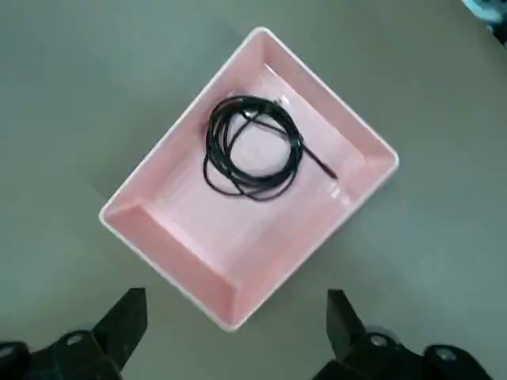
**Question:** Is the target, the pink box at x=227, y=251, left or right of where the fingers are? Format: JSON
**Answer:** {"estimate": "left"}

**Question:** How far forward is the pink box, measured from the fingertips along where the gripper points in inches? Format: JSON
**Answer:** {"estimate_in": 13.5}

